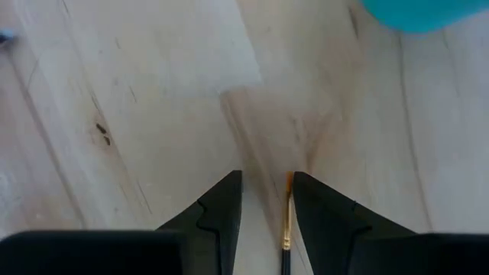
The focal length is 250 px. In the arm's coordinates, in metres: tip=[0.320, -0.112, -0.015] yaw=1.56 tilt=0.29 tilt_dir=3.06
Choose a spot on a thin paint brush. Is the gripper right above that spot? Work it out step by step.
Thin paint brush: at (286, 221)
Spot straight below the gripper: (268, 180)
Offset right in the picture: about 0.008 m
Offset up in the picture: about -0.019 m
Picture right, in the arm's axes = (cos(yaw), sin(yaw)) = (cos(1.56), sin(1.56)) = (0.011, 1.000)
Picture up, in the arm's axes = (-sin(yaw), cos(yaw)) = (-1.000, 0.011)
Move = offset right * picture right + offset up * picture up = 0.008 * (0.011, 1.000) + (-0.019) * (-1.000, 0.011) = (0.019, 0.008) m
Goal = tip + move = (0.320, -0.112) + (0.019, 0.008) = (0.339, -0.104) m
Length of the move = sqrt(0.019^2 + 0.008^2) = 0.021 m
Lined up (within 0.02 m)? 0.021 >= 0.02, so no
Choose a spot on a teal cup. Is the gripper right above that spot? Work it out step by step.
Teal cup: at (417, 14)
Spot straight below the gripper: (268, 180)
Offset right in the picture: about 0.054 m
Offset up in the picture: about 0.067 m
Picture right, in the arm's axes = (cos(yaw), sin(yaw)) = (cos(1.56), sin(1.56)) = (0.011, 1.000)
Picture up, in the arm's axes = (-sin(yaw), cos(yaw)) = (-1.000, 0.011)
Move = offset right * picture right + offset up * picture up = 0.054 * (0.011, 1.000) + 0.067 * (-1.000, 0.011) = (-0.066, 0.055) m
Goal = tip + move = (0.320, -0.112) + (-0.066, 0.055) = (0.254, -0.057) m
Length of the move = sqrt((-0.066)^2 + 0.055^2) = 0.086 m
Lined up (within 0.02 m)? 0.086 >= 0.02, so no
